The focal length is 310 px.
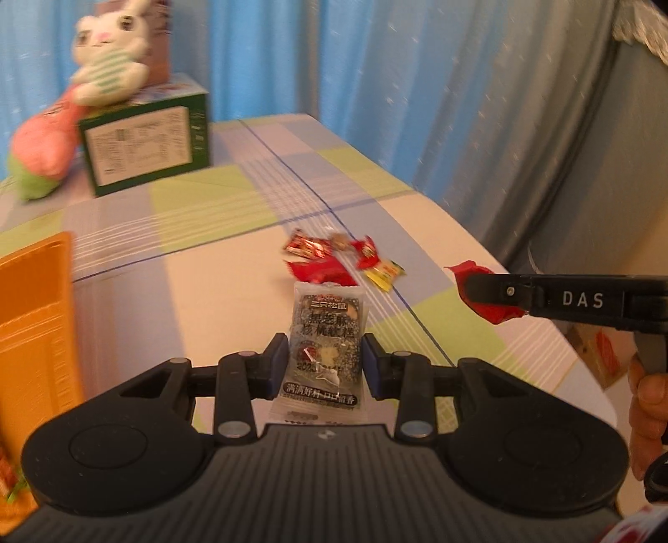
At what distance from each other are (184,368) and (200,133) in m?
0.425

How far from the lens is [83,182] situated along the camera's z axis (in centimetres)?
40.0

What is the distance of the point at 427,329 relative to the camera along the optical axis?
29.4 cm

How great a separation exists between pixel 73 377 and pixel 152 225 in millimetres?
244

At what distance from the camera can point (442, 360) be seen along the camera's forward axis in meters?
0.269

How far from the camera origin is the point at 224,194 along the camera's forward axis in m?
0.409

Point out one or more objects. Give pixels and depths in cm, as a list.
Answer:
- checked tablecloth (209, 259): 32.3 cm

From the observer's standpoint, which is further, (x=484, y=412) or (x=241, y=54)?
(x=241, y=54)

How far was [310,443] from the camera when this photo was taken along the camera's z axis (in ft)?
0.186

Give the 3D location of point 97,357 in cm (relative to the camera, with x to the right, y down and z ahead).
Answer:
(-20.7, 8.4, 21.9)

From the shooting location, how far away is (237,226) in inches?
14.40

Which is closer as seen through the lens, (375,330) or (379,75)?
(375,330)

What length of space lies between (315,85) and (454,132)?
1.658 feet

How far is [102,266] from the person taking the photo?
0.291 meters

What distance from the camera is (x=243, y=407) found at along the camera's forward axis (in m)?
0.069

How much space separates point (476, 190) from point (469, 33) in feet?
1.870

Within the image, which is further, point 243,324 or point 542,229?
point 542,229

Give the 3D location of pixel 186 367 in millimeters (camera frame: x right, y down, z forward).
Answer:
(-45, 33, 90)
